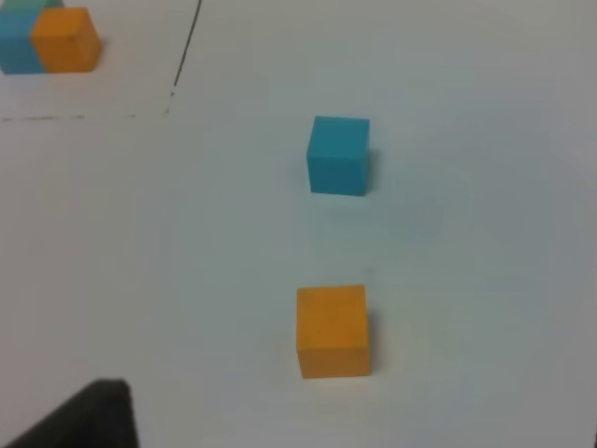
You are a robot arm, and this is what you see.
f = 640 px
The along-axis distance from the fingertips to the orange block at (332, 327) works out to 9 inches.
